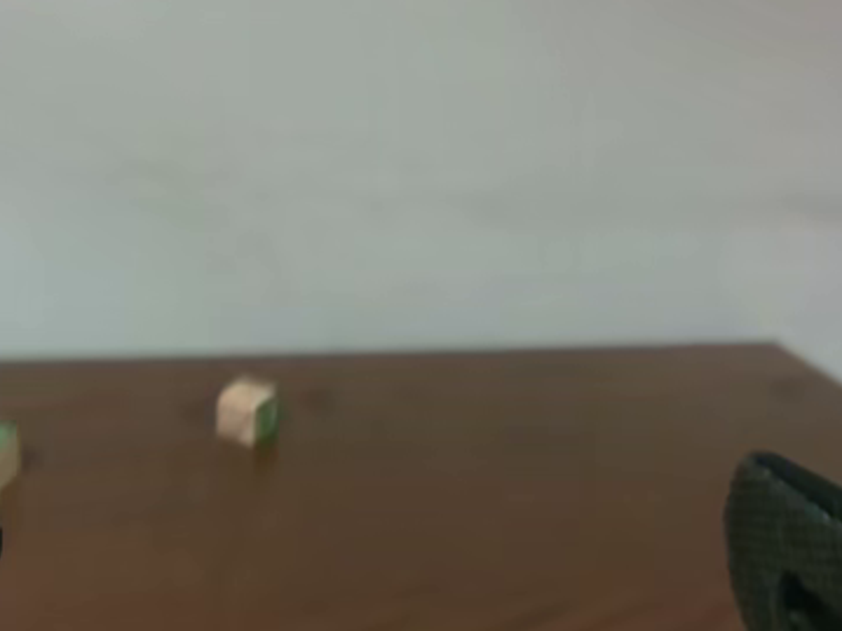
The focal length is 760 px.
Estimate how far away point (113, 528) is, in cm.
42.8
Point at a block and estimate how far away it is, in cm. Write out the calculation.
Position in the image: (247, 421)
Opposite edges: (247, 378), (247, 446)
Span in the image = 446 − 378 = 68 px
True span ≈ 4.6 cm
Distance = focal length × true span ÷ span in the image = 760 × 4.6 ÷ 68 = 51.4 cm
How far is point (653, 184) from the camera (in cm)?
70.2
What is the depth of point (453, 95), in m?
0.651
